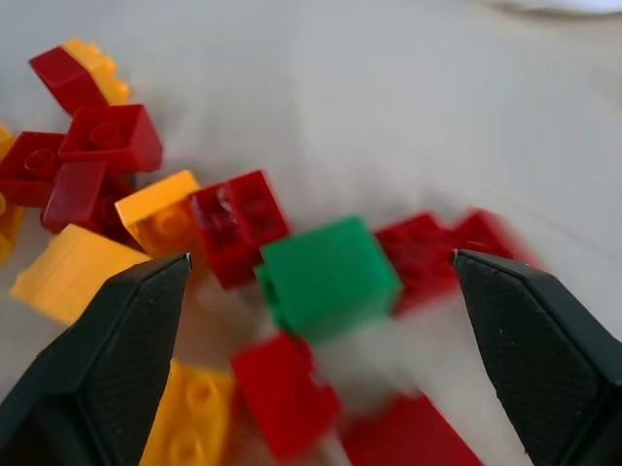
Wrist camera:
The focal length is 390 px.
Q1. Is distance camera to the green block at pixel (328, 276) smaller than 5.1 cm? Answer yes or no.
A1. no

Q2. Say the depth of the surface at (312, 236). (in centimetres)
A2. The depth is 12.8 cm.

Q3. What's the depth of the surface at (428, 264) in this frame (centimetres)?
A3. About 13.1 cm from the camera.

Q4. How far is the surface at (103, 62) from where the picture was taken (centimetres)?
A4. Around 18.5 cm.

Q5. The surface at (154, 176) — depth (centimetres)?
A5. About 18.1 cm.

